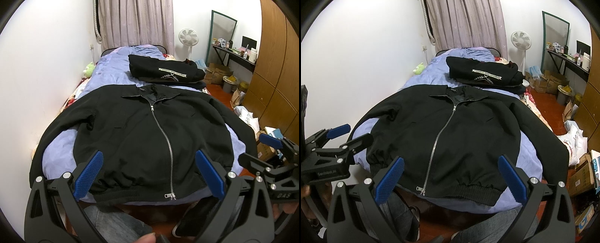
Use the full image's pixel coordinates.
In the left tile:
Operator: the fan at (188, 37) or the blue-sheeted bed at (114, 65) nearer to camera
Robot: the blue-sheeted bed
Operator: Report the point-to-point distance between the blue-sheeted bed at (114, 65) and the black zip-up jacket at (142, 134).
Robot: ~0.897 m
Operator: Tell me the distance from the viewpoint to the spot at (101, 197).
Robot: ~0.214 m
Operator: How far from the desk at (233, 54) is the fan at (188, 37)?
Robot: ~0.764 m
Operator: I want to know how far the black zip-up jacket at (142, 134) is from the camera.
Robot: ~0.362 m
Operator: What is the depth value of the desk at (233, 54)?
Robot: ~1.123 m
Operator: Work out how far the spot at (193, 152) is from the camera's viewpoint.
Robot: ~0.317 m
